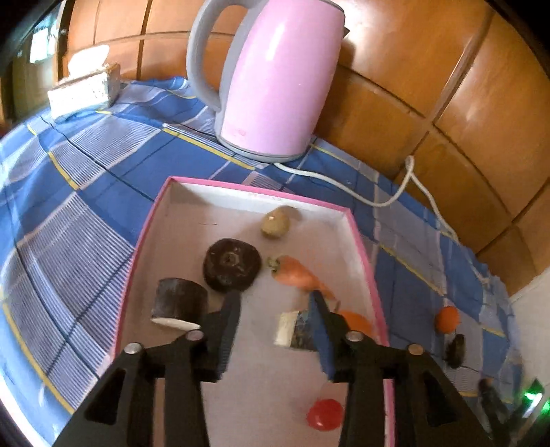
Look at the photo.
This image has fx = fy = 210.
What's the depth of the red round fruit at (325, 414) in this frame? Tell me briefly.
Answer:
The distance from the camera to the red round fruit at (325, 414) is 10.0 cm.
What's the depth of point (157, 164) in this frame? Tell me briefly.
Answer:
The distance from the camera to point (157, 164) is 21.9 cm.
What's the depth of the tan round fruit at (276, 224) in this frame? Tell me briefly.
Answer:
The distance from the camera to the tan round fruit at (276, 224) is 18.8 cm.
